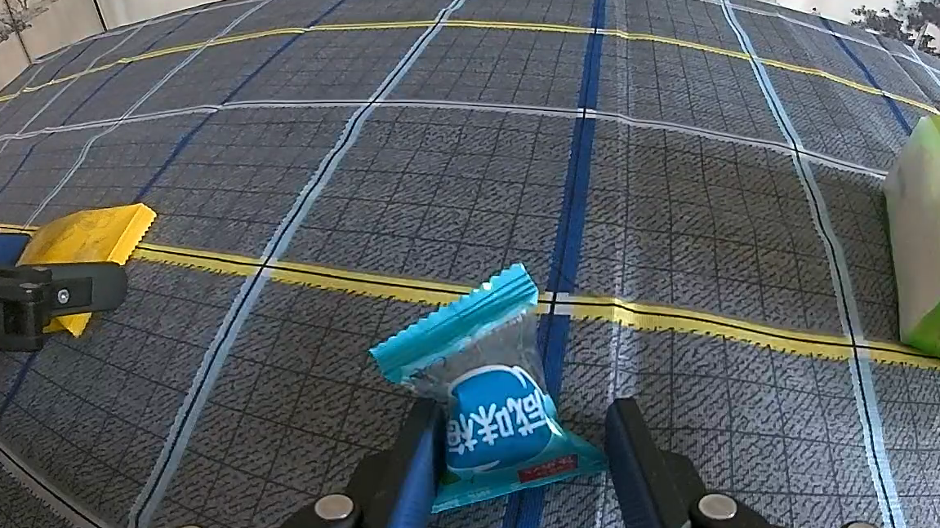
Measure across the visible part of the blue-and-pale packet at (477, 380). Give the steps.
Physical size: about 4.6 cm
Edge pixels: (447, 304), (521, 489)
Apparent size = sqrt((521 - 447)^2 + (489 - 304)^2) = 199 px
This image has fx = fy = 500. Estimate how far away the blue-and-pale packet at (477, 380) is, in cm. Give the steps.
Depth = focal length * physical size / apparent size = 500 * 4.6 / 199 = 11.6 cm
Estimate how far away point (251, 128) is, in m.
0.223
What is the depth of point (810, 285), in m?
0.156
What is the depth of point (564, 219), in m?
0.175
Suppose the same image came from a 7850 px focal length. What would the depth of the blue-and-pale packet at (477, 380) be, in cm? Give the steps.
Depth = focal length * physical size / apparent size = 7850 * 4.6 / 199 = 181.5 cm
